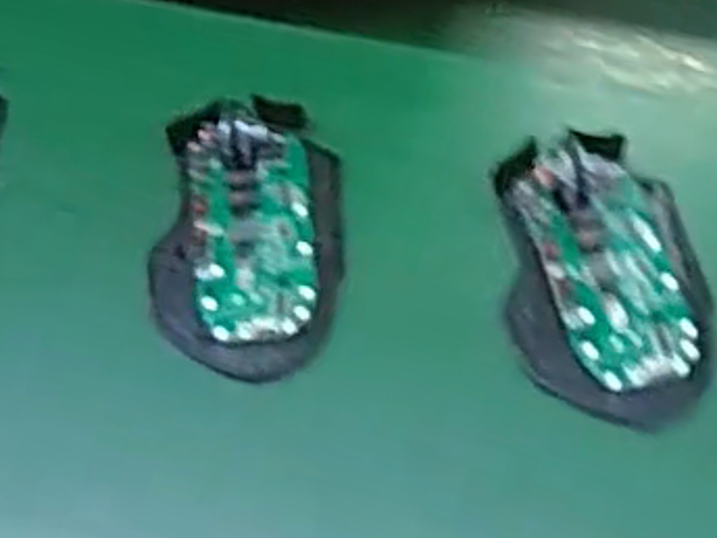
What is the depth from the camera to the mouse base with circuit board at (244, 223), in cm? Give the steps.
Edges: (253, 97), (251, 384)
Physical span across the view ~ 11.2 cm
Apparent span = sqrt((253 - 251)**2 + (384 - 97)**2) = 287 px
Focal length ~ 1250 px
Distance from the camera = focal length * physical span / apparent span = 1250 * 11.2 / 287 = 48.8 cm
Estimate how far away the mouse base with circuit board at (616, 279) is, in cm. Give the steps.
Edges: (603, 133), (603, 420)
Physical span across the view ~ 10.7 cm
Apparent span = 420 - 133 = 287 px
Distance from the camera = focal length * physical span / apparent span = 1250 * 10.7 / 287 = 46.6 cm
